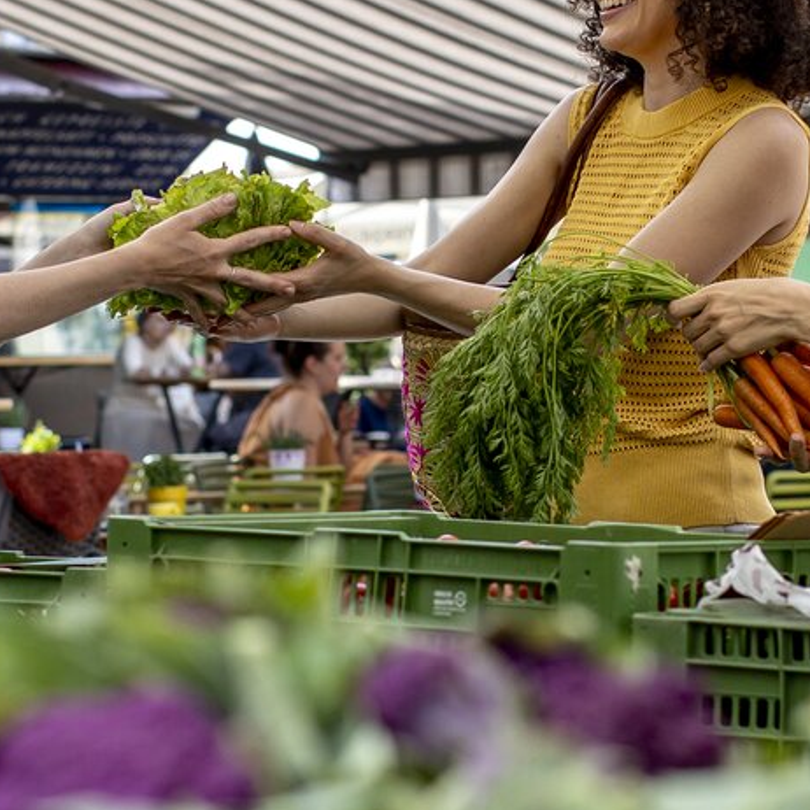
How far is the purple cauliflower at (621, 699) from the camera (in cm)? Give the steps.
Endpoints: (490, 639), (719, 764)
Actual span ≈ 10.9 cm
Apparent span = sqrt((719 - 490)^2 + (764 - 639)^2) = 261 px
Focal length ≈ 2780 px
Distance from the camera = focal length * actual span / apparent span = 2780 * 10.9 / 261 = 116.1 cm
